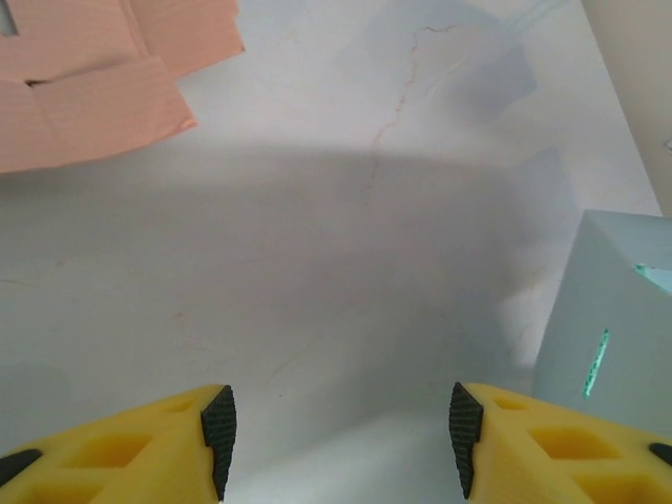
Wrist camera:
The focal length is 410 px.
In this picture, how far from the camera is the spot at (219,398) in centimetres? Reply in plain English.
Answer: The camera is separated from the spot at (219,398) by 8.4 centimeters.
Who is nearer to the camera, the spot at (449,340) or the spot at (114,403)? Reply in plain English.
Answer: Of the spot at (449,340) and the spot at (114,403), nearest the camera position is the spot at (114,403).
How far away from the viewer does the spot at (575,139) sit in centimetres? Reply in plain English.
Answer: The estimated depth of the spot at (575,139) from the camera is 45.8 centimeters.
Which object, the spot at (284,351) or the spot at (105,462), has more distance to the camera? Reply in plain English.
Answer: Ranking the spot at (284,351) and the spot at (105,462) by depth, the farther comes out as the spot at (284,351).
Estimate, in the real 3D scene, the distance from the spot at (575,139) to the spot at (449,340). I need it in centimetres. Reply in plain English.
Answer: The vector from the spot at (575,139) to the spot at (449,340) has a length of 34.7 centimeters.
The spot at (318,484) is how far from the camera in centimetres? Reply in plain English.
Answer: The distance from the camera to the spot at (318,484) comes out to 16.8 centimeters.
